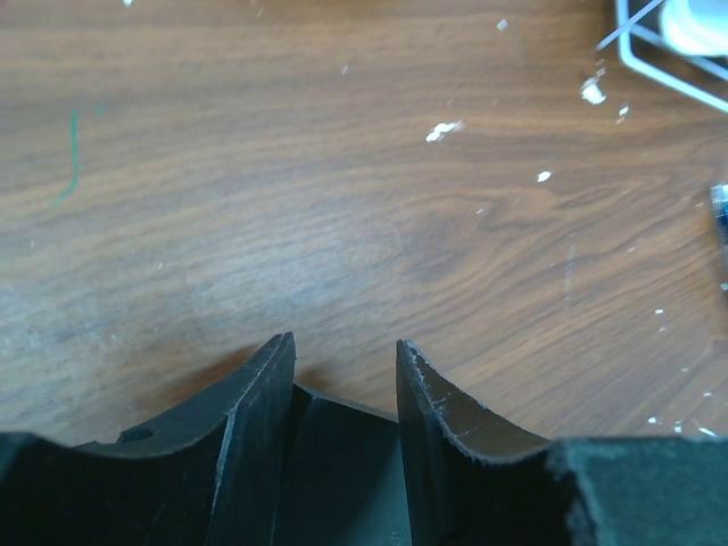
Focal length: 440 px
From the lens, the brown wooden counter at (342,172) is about 8 in away.
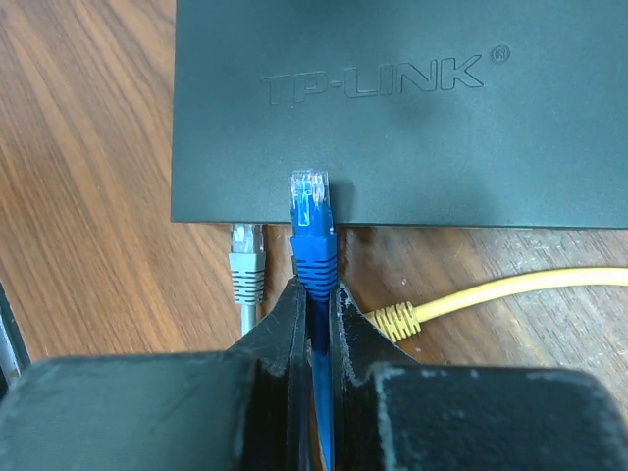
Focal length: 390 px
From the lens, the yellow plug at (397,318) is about 6 in away.
